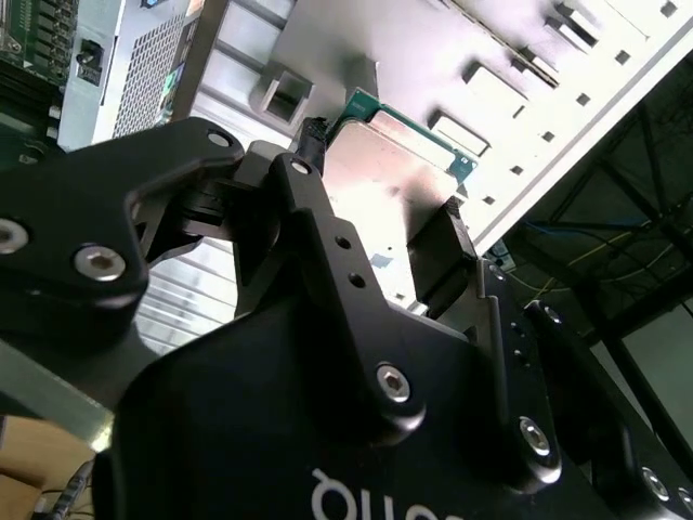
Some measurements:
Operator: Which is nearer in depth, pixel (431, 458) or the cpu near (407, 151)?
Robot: pixel (431, 458)
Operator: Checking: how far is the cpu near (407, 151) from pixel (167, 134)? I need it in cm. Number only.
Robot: 7.4
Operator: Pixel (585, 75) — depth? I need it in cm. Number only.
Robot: 35.6
